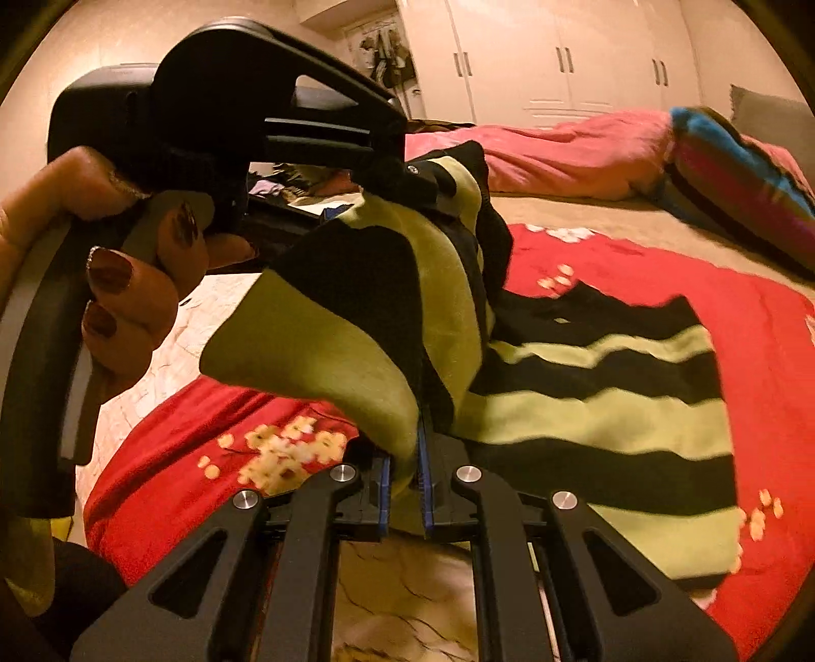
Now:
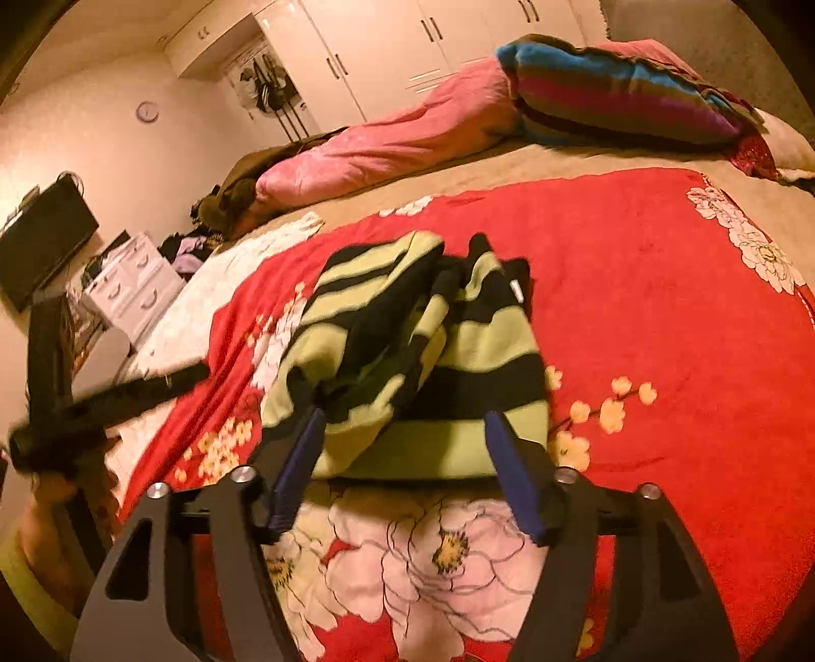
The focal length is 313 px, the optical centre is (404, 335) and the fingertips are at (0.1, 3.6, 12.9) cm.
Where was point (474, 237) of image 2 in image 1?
[675, 300]
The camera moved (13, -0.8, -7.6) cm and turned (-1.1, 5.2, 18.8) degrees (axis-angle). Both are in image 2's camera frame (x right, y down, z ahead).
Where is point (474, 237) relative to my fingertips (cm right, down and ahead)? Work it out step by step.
In image 1: (675, 300)
Lens distortion: too large to triangulate
Depth ≈ 28.6 cm
Right of the camera ≈ 6.8 cm
Down from the camera ≈ -9.4 cm
Offset = (right, down, depth) - fingertips = (6.8, -9.4, 28.6) - (0.1, 3.6, 12.9) = (6.7, -13.0, 15.7) cm
Would the fingertips close on that exact spot? no
